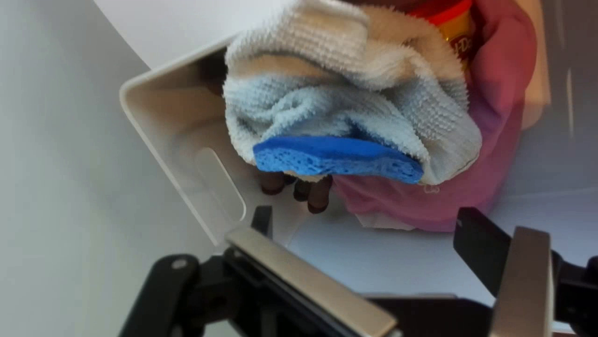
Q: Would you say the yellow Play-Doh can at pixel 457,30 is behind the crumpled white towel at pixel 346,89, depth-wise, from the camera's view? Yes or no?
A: Yes.
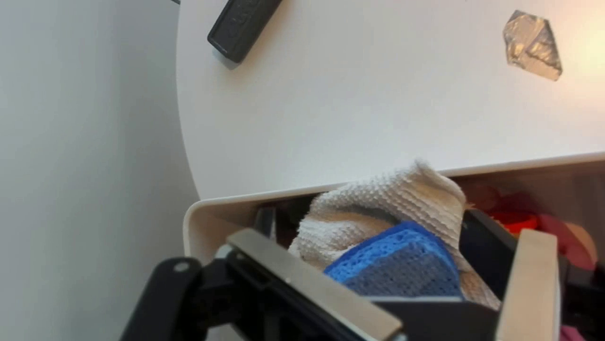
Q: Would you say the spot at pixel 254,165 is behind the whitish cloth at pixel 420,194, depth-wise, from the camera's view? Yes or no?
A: Yes.
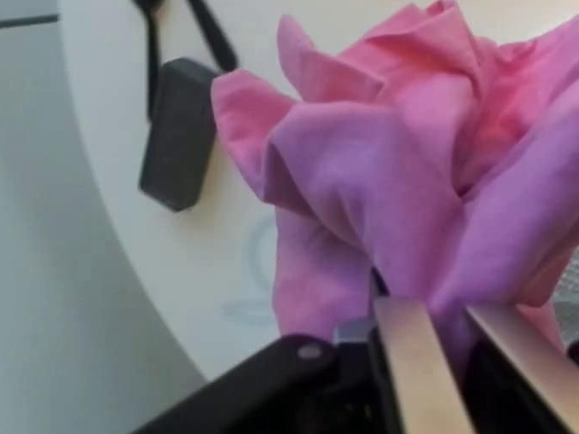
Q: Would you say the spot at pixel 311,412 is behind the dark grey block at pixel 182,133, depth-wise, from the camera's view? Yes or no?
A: No.
